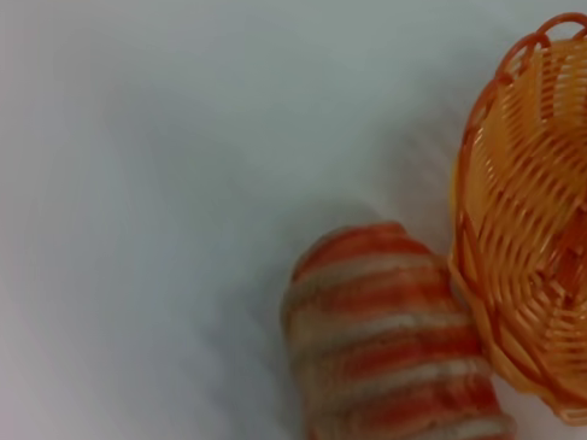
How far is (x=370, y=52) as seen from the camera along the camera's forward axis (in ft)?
1.04

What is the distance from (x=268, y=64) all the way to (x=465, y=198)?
0.347 feet

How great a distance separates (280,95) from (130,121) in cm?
6.0

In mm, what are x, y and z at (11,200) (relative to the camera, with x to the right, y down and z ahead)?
(-90, -6, 240)

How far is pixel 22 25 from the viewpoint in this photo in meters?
0.27

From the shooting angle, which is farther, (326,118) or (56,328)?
(326,118)

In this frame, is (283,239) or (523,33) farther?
(523,33)

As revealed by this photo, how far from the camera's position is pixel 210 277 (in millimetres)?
247

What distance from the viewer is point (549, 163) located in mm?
292

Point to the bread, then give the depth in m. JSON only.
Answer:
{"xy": [400, 373], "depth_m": 0.210}

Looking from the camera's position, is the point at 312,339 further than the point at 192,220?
No

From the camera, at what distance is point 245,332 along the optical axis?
241 millimetres

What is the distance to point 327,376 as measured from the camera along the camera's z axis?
0.711ft

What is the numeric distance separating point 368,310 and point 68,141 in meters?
0.12

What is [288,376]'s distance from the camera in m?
0.24

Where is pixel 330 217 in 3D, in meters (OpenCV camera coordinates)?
(0.014, -0.001, 0.271)

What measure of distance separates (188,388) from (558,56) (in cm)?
18.7

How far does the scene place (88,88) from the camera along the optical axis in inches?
10.55
